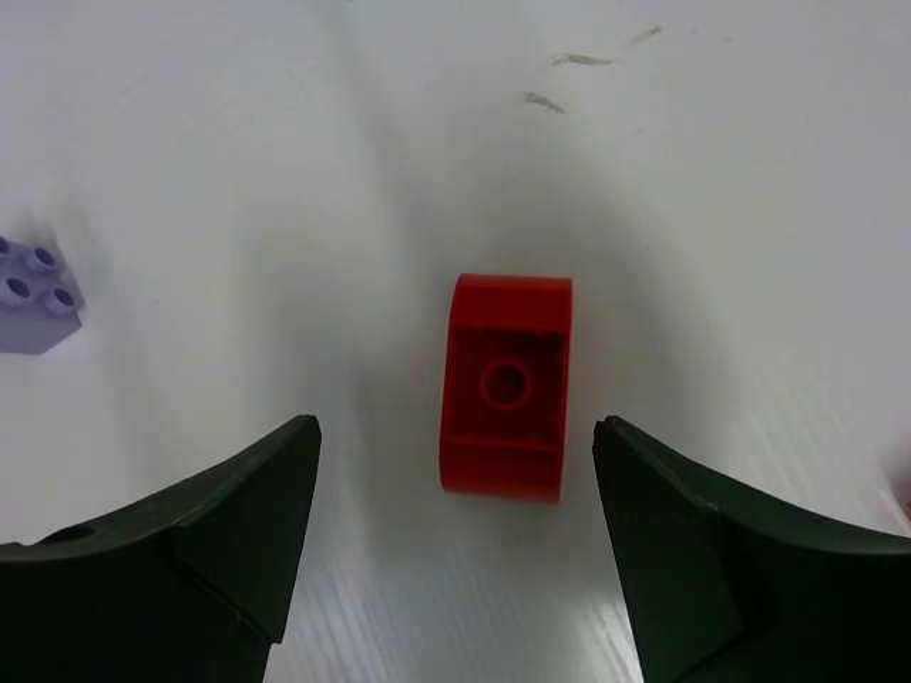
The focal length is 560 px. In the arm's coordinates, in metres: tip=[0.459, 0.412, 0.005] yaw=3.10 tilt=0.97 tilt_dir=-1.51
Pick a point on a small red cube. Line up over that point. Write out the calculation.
Small red cube: at (507, 356)
Going straight down, the gripper lands at: (455, 429)
Gap right in the picture ≈ 0.013 m
Gap up in the picture ≈ 0.019 m
Picture right, in the arm's axes = (cos(yaw), sin(yaw)) = (cos(3.10), sin(3.10)) = (-0.999, 0.042)
Picture up, in the arm's axes = (-sin(yaw), cos(yaw)) = (-0.042, -0.999)
Move = gap right × picture right + gap up × picture up = 0.013 × (-0.999, 0.042) + 0.019 × (-0.042, -0.999) = (-0.014, -0.018) m
Goal = tip + move = (0.459, 0.412) + (-0.014, -0.018) = (0.445, 0.394) m
Distance to move = √((-0.014)² + (-0.018)²) = 0.023 m
Lined up to begin with (within 0.02 m)? 0.023 ≥ 0.02, so no
